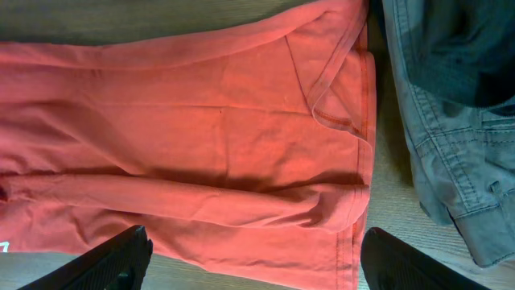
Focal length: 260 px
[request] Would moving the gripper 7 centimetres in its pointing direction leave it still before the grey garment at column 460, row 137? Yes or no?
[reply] Yes.
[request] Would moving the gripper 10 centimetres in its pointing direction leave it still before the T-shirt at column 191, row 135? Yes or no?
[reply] Yes.
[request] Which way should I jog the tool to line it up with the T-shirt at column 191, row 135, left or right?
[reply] Left.
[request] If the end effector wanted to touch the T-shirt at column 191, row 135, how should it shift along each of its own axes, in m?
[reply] 0.077 metres to the left; 0.049 metres down; 0.215 metres forward.
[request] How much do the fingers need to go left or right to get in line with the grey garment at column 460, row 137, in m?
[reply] 0.155 metres to the right.
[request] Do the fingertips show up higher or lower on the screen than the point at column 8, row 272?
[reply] Higher.
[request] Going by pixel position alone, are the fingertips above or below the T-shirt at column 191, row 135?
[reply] Below.
